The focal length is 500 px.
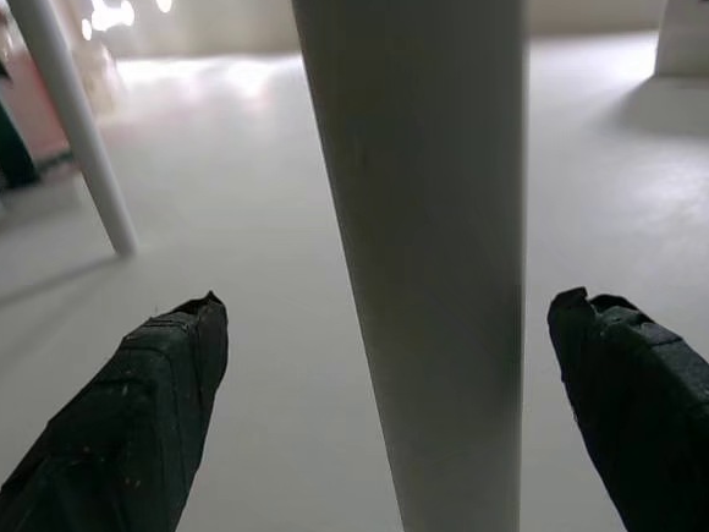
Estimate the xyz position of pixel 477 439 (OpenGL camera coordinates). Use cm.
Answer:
(2.5, -3.5, -10.0)

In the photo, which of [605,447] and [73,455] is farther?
[605,447]

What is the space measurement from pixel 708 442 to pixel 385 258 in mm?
50

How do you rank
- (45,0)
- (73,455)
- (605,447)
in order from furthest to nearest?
1. (45,0)
2. (605,447)
3. (73,455)

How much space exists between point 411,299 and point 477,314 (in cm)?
1.3

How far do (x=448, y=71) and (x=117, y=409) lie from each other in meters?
0.064

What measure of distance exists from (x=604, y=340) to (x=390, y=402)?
0.139 ft

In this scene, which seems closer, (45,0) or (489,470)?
(489,470)

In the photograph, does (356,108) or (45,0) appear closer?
(356,108)

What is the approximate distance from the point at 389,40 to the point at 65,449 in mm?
66

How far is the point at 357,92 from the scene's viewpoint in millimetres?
70

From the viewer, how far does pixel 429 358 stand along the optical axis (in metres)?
0.091

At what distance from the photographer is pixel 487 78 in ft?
0.229

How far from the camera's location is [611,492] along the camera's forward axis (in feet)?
0.271

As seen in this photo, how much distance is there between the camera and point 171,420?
0.245ft

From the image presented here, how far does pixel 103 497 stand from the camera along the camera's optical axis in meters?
0.060

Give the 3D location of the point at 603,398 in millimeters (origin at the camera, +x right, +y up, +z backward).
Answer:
(42, -22, -83)

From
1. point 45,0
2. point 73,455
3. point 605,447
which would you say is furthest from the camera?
point 45,0

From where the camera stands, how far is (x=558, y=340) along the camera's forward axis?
0.311ft

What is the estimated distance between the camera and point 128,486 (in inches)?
2.47

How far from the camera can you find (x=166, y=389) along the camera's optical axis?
0.242 feet

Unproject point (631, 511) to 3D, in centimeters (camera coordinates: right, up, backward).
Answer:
(4.3, -3.8, -7.7)

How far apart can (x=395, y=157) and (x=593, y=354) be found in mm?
48
